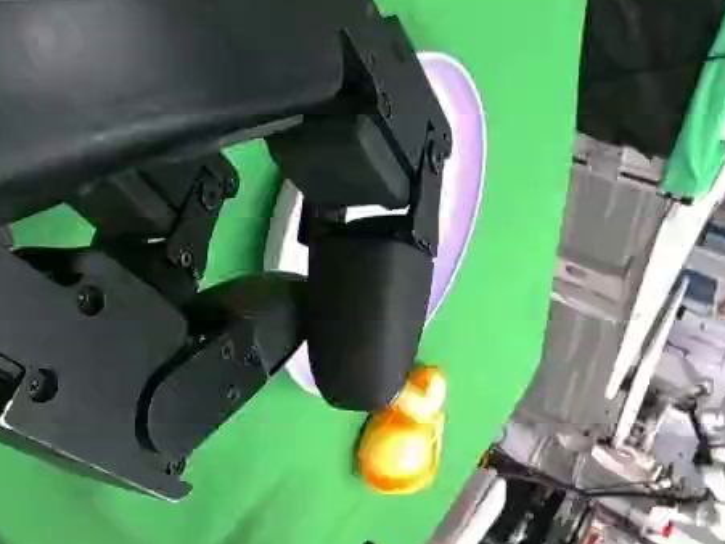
| 3D dist the point at column 569, row 57 to the point at column 494, row 2 | 18.2 centimetres |
| the point at column 100, row 539 depth value | 28.6 centimetres |
| the point at column 663, row 276 depth from viewpoint | 151.3 centimetres |
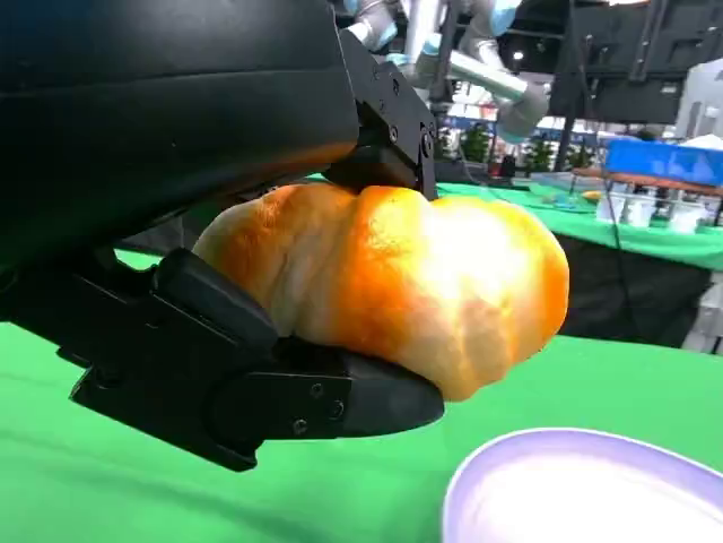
| 3D dist the bread at column 395, row 284 to the lavender plate at column 588, row 488 | 24.1 centimetres |
| the point at column 267, row 472 depth value | 25.4 centimetres |
| the lavender plate at column 588, row 488 depth from viewpoint | 26.4 centimetres |
